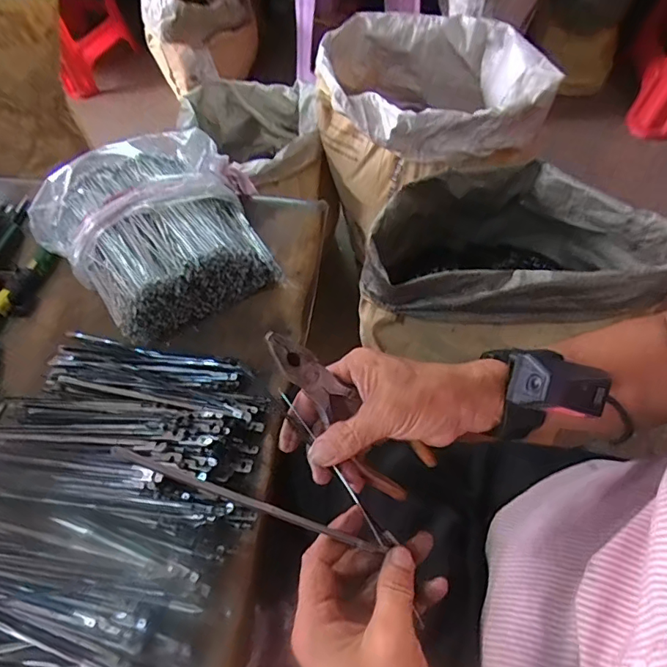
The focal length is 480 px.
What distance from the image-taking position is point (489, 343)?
66.3cm

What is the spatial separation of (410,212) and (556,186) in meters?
0.234

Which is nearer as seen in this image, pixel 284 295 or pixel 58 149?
pixel 284 295

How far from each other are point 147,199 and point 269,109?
0.763 metres

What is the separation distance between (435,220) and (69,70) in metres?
1.638

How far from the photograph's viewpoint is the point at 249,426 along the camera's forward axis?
43.8 centimetres

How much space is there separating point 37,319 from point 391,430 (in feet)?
1.422

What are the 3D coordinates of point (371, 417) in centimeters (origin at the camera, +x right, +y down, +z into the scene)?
(2.4, 5.3, 30.5)

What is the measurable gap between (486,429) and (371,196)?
62.0 centimetres

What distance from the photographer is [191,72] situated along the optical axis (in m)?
1.637

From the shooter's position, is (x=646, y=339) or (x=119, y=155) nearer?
(x=646, y=339)

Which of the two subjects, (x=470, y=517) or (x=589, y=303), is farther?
(x=589, y=303)

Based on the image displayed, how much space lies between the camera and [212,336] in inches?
20.11

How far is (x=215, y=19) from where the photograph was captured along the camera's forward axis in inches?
60.18

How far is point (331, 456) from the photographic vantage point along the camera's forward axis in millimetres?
307

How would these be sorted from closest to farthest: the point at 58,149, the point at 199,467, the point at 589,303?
the point at 199,467, the point at 589,303, the point at 58,149

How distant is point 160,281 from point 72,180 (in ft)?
0.527

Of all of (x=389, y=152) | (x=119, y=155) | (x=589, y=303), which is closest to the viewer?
(x=119, y=155)

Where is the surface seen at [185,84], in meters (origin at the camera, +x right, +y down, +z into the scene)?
(-0.519, -0.874, 1.685)

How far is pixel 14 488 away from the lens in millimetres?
410

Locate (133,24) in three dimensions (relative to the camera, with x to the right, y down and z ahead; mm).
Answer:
(-756, -1169, 1815)

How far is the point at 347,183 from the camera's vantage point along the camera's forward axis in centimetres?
89.4

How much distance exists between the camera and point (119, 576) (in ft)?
1.202
